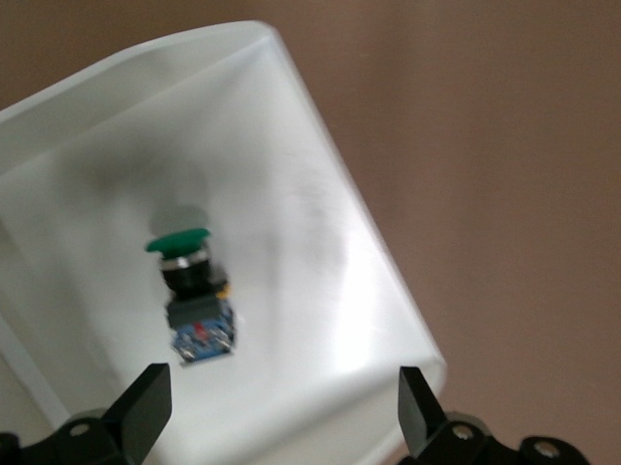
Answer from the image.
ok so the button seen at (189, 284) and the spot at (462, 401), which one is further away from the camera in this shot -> The spot at (462, 401).
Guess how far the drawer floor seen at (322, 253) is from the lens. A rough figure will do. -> About 283 mm.
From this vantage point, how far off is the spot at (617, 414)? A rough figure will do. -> About 360 mm.
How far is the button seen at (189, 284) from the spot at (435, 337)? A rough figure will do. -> About 221 mm.
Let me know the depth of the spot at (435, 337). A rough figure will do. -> About 347 mm.
